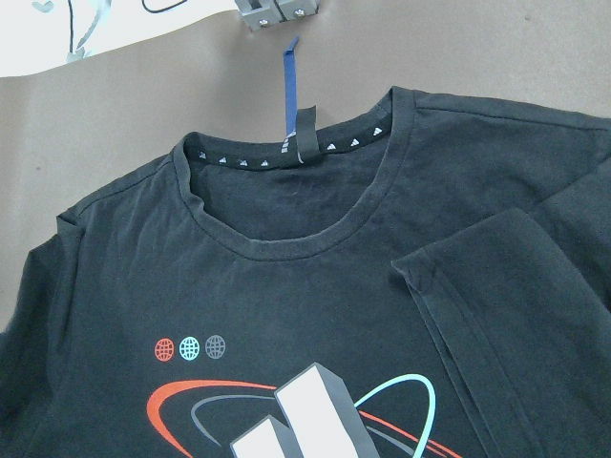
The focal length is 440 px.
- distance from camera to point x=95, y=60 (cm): 45.8
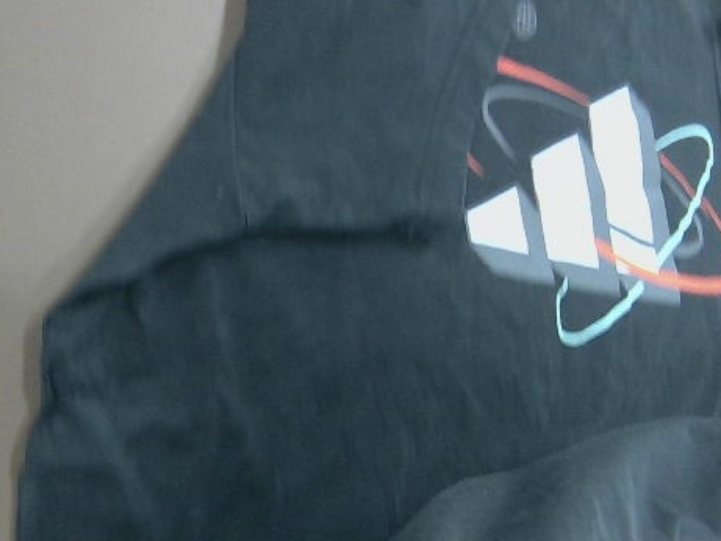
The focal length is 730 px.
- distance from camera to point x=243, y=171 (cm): 30.2
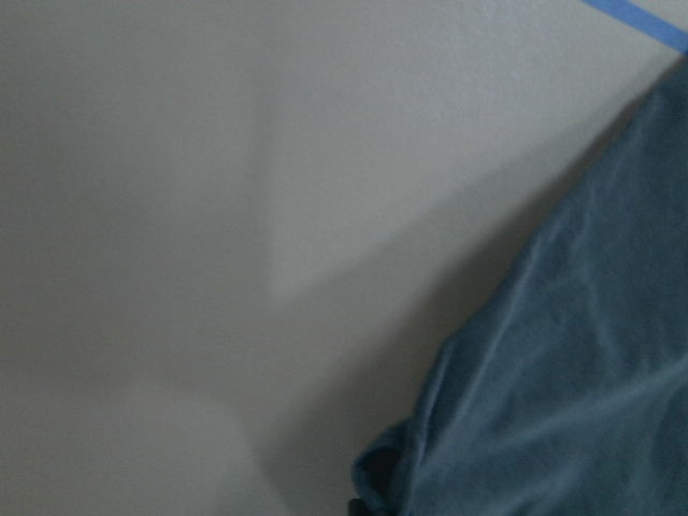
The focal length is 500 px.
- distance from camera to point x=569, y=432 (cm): 22.4
